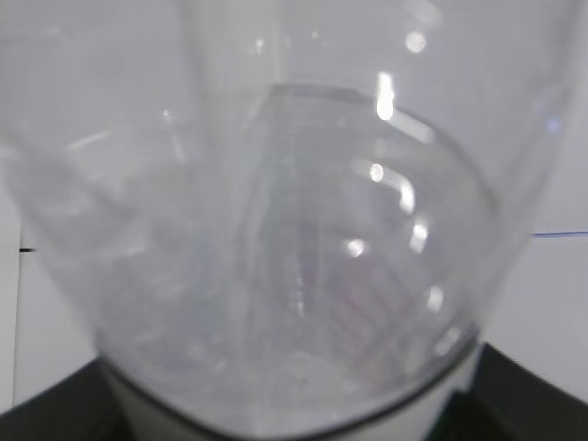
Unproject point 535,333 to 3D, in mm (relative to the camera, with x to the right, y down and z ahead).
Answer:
(131, 61, 252)

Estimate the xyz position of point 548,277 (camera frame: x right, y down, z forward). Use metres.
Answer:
(0.143, 0.032, 0.262)

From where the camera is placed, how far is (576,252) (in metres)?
0.266

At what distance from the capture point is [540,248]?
10.58 inches

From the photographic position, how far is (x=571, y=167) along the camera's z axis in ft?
0.943

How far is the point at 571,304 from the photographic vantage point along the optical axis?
0.836 feet

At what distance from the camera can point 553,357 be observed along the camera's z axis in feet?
0.805

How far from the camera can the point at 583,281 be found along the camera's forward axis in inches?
10.20

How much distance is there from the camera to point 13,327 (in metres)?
0.249

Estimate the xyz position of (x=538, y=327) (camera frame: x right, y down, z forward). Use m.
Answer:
(0.133, 0.058, 0.252)

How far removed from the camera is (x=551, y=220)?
27.5 cm

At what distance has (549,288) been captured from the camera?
259 millimetres
